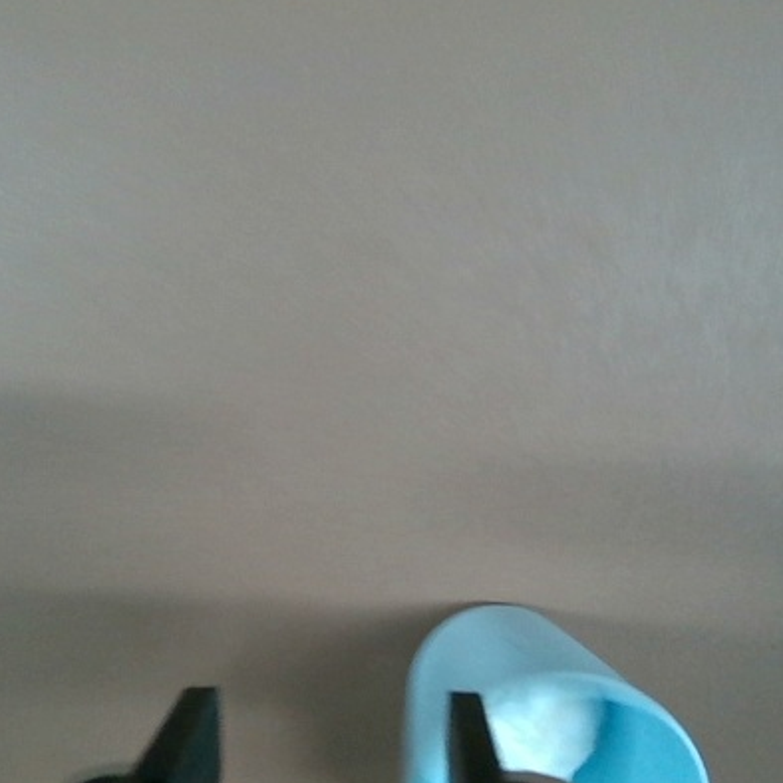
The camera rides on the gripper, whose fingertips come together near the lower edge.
### What's the fingertip-to-target distance if the target is the sky blue cup (cm)? Format: JSON
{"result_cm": 10.7}

